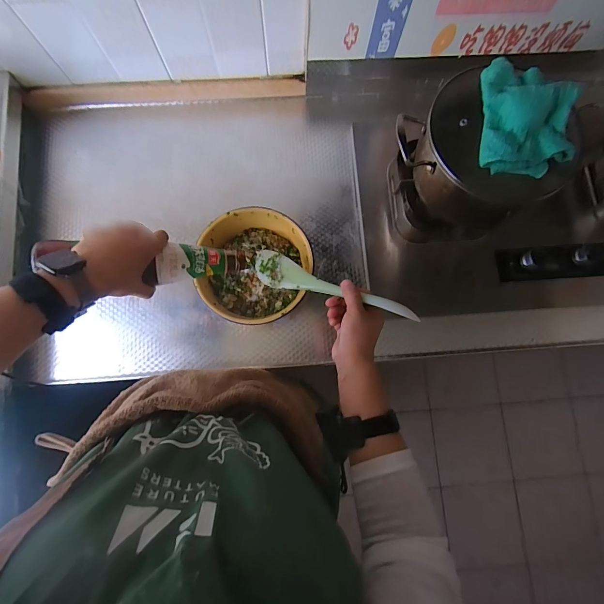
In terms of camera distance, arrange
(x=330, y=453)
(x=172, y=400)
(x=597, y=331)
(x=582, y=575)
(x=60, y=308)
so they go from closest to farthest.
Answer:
(x=60, y=308) < (x=172, y=400) < (x=330, y=453) < (x=597, y=331) < (x=582, y=575)

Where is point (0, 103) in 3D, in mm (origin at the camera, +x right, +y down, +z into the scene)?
(-565, -373, 619)

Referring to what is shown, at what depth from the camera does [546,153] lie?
438 mm

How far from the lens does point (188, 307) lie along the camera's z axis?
2.128ft

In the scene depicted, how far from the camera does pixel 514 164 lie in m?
0.439

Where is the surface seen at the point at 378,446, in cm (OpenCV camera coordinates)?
(9.0, 17.0, 38.8)

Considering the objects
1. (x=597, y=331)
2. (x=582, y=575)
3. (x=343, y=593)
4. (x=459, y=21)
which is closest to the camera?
(x=343, y=593)

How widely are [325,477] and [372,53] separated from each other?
73.2cm

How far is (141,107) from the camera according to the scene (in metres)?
0.713

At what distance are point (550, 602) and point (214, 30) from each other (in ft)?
7.072

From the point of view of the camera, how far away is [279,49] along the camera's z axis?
62.7 centimetres

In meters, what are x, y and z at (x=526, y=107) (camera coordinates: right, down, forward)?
(0.290, -0.251, 0.426)

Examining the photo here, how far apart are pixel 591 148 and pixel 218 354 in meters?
0.851

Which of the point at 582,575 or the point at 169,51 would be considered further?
the point at 582,575

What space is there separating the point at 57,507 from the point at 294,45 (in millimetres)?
750

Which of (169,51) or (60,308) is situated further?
(169,51)

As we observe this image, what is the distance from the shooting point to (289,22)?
0.577 meters

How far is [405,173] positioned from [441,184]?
0.163 meters

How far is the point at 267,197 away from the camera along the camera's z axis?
0.688 meters

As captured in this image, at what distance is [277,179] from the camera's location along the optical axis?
701 millimetres

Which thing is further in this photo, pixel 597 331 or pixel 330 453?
pixel 597 331

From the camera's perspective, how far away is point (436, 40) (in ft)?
2.010

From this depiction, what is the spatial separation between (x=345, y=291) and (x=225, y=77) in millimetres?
554
